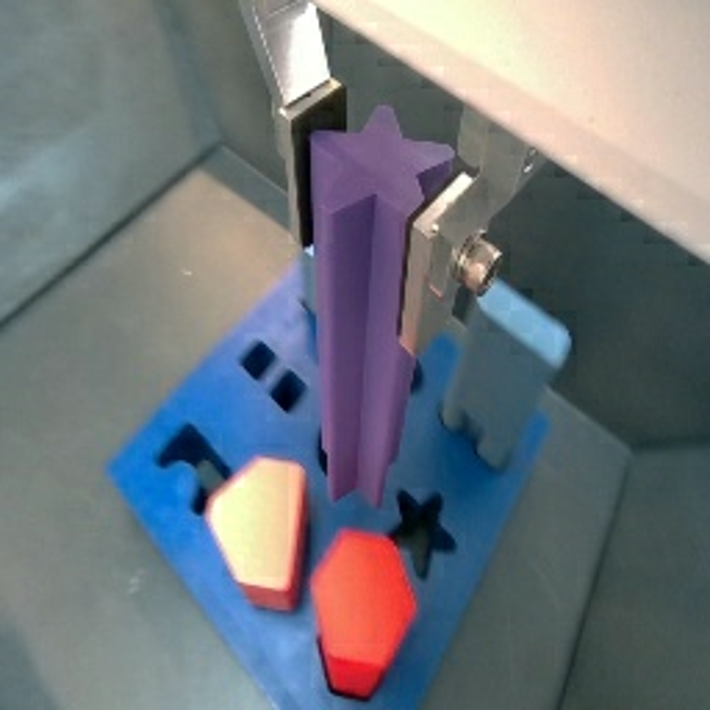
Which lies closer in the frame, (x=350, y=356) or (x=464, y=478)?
(x=350, y=356)

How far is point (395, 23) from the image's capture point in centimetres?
8.5

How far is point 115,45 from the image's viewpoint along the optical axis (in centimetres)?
46.9

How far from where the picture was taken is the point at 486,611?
12.22 inches

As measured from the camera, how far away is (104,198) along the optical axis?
0.459m

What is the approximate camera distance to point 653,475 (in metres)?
0.337

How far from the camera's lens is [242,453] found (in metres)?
0.305

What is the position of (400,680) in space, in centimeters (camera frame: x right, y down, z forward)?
(3.1, 14.1, 24.7)

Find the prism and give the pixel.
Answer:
(361, 309)

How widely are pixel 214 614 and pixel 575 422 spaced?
313mm

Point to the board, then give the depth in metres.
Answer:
(173, 486), 0.293 metres

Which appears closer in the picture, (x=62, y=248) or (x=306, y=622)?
(x=306, y=622)

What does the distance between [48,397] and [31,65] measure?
10.01 inches

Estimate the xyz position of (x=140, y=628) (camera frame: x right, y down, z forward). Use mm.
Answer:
(-145, 144, 301)

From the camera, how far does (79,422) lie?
1.207 ft

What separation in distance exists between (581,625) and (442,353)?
0.581 ft

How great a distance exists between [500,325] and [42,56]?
485mm

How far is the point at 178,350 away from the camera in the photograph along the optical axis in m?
0.402

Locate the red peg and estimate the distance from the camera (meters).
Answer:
(361, 619), 0.166 meters

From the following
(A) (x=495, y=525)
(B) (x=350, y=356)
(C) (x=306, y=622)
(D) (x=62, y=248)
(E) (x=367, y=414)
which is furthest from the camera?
(D) (x=62, y=248)
